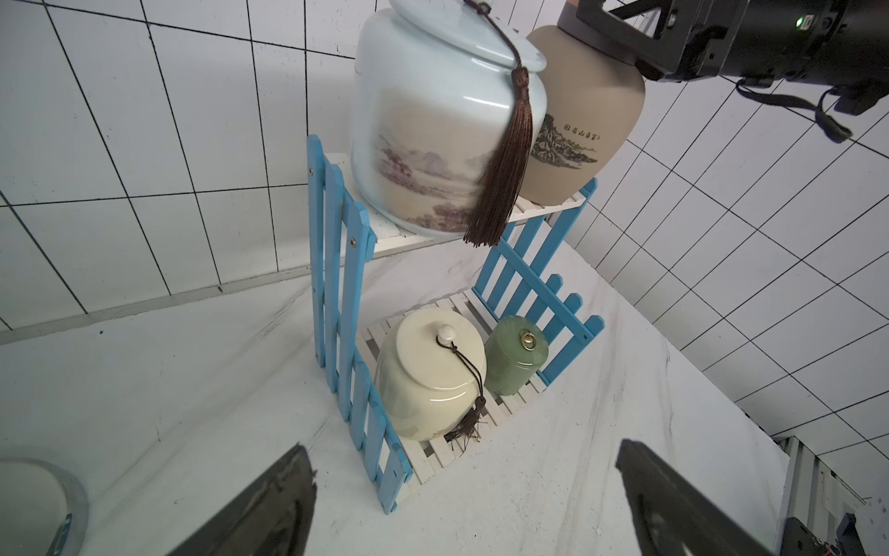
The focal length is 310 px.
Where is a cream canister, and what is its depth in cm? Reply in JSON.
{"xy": [429, 381], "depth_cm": 30.4}
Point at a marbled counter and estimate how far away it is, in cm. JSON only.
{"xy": [144, 385], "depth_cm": 34.0}
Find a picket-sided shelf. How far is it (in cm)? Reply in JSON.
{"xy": [336, 242], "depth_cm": 24.3}
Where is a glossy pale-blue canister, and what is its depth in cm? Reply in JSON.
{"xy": [434, 121], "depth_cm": 16.1}
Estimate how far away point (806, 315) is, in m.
0.574
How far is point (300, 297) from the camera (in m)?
0.472
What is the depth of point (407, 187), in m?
0.185
